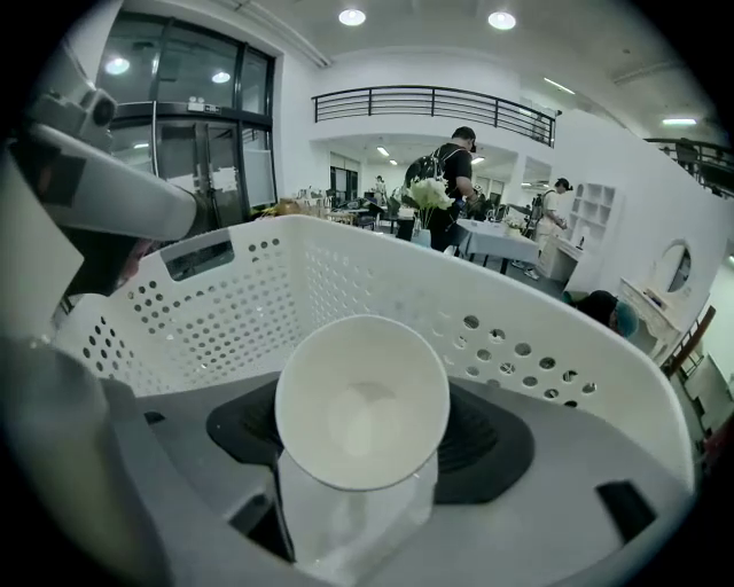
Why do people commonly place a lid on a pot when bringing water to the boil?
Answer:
A lid traps heat and steam, so the water boils more quickly.
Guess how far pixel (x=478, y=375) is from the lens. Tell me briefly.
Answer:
The z-distance from the camera to pixel (x=478, y=375) is 94 mm.
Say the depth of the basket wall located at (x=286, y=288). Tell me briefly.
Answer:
Looking through the camera, the basket wall located at (x=286, y=288) is about 231 mm away.
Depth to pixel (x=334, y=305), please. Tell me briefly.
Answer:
The distance between the lens and pixel (x=334, y=305) is 198 mm.
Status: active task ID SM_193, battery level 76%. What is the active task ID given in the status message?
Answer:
The active task ID is SM_193.
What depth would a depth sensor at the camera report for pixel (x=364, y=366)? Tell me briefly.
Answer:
The depth of pixel (x=364, y=366) is 86 mm.
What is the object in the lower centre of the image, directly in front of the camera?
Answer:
It is a white, round, open container resembling a cup or bowl.
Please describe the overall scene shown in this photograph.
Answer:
The wide-angle view shows a gripper holding a white round container in front of a white perforated plastic basket. Beyond the basket is a bright room with white walls, tables, and several people. A balcony with a dark railing runs along the upper level, and tall dark-framed glass doors stand on the left.
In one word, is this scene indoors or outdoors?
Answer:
Indoors
